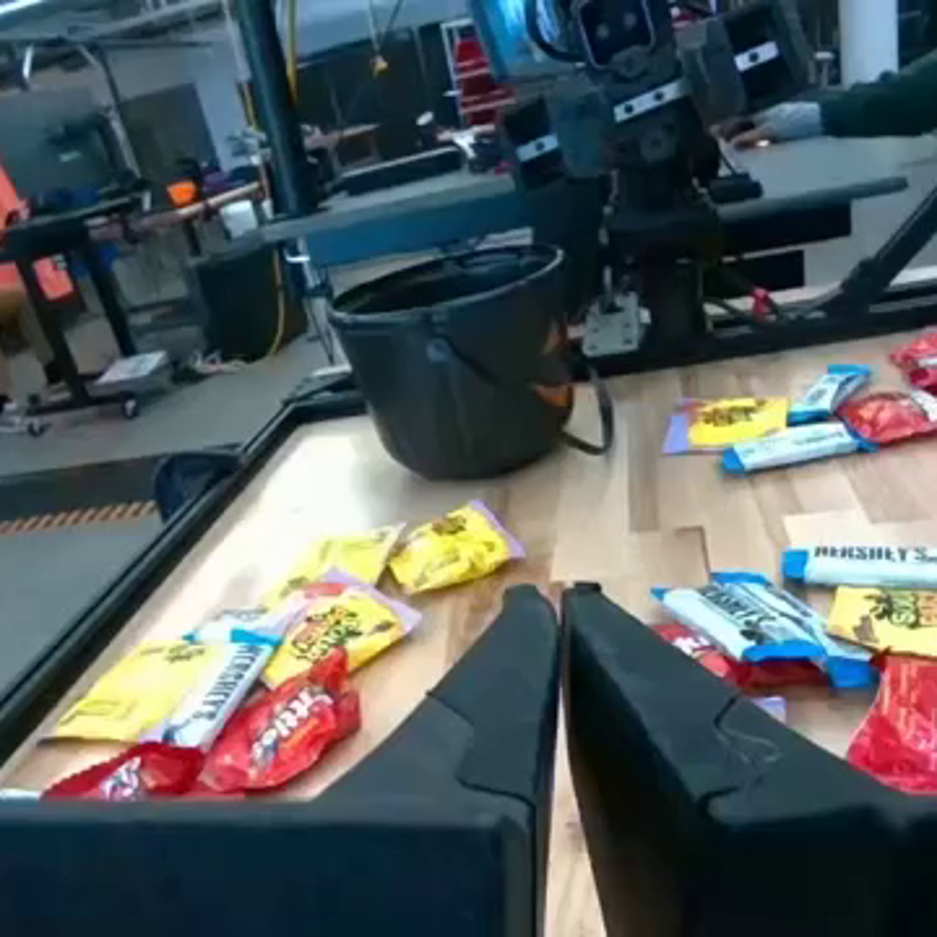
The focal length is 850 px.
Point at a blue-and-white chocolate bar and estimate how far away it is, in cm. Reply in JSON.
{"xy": [894, 568], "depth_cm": 40.0}
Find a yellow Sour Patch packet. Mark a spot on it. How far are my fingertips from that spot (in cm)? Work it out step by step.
Where the fingertips would meet: pixel (559, 624), depth ≈ 11.0 cm
Yellow Sour Patch packet: pixel (454, 550), depth ≈ 49.7 cm
Forward = object depth - fingertip depth = 49.7 - 11.0 = 38.7 cm
Right of the fingertips ≈ -2.6 cm
Down from the fingertips ≈ 2.4 cm
Distance = √(forward² + right² + down²) = √(38.7² + (-2.6)² + 2.4²) = 38.9 cm
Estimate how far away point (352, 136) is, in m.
5.628
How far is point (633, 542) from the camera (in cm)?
49.0
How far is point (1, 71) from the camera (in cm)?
476.3
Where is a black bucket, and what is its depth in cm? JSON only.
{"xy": [448, 326], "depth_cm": 53.8}
